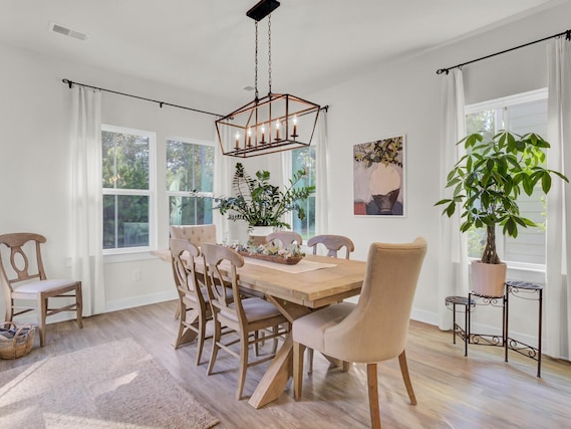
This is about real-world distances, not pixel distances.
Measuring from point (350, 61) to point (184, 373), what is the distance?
3438mm

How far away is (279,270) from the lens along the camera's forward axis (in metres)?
2.35

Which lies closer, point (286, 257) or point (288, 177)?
point (286, 257)

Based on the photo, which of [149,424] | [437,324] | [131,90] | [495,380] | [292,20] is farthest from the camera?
[131,90]

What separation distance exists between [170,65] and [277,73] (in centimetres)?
123

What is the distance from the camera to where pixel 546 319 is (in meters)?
2.73

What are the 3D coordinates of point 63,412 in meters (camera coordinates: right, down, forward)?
(-1.34, 1.20, 2.08)

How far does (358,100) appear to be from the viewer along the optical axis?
4.10 meters

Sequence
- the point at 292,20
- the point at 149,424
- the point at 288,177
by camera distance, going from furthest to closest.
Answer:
the point at 288,177 → the point at 292,20 → the point at 149,424

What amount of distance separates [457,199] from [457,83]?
121 cm

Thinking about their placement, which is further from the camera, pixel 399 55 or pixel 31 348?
pixel 399 55

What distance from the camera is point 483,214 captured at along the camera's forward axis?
2.68 meters

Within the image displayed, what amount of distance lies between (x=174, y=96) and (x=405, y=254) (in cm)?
404

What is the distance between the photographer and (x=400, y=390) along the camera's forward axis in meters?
2.27

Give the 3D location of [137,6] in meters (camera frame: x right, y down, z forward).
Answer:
(-1.17, -1.65, 2.71)

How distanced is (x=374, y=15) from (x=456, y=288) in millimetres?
2598

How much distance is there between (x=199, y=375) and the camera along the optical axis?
2.51m

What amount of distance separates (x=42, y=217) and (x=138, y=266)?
1184 millimetres

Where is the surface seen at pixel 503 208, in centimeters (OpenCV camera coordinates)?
(175, -5, 266)

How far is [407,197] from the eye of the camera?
3.64 meters

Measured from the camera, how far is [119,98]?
416 cm

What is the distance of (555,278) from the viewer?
103 inches

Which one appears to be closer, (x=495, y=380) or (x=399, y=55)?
(x=495, y=380)
